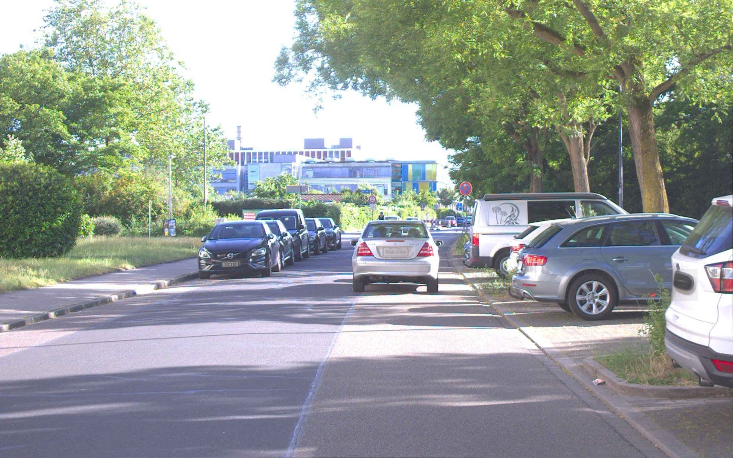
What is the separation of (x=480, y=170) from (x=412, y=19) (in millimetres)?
38777

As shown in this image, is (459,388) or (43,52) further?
(43,52)

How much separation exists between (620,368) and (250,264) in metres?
21.4

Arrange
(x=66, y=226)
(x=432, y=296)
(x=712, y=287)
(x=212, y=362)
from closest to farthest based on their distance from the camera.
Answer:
(x=712, y=287)
(x=212, y=362)
(x=432, y=296)
(x=66, y=226)

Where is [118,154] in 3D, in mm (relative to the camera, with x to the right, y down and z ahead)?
(-14331, -4048, 76510)

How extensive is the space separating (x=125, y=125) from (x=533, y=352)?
63.6 m

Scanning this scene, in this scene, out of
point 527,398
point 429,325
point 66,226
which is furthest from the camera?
point 66,226

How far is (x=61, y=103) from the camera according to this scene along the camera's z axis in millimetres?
73157

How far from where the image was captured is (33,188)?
1388 inches

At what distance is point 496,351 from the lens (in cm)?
1437

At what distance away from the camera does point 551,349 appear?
14924 millimetres

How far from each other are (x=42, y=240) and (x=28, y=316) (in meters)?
16.7

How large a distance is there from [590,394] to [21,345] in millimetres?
7225

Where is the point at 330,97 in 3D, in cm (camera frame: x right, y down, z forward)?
(-86, -328, 3405)

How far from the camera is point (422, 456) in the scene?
8.16 metres

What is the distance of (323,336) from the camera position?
16041 millimetres

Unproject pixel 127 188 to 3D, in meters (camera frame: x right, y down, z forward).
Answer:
(-13.78, -2.09, 76.25)

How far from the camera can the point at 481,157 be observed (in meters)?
64.5

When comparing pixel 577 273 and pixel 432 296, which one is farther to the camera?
pixel 432 296

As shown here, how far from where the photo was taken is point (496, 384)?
11590 millimetres

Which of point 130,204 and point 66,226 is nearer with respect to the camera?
point 66,226

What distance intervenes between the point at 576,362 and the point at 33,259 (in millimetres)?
19491

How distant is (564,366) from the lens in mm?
13135
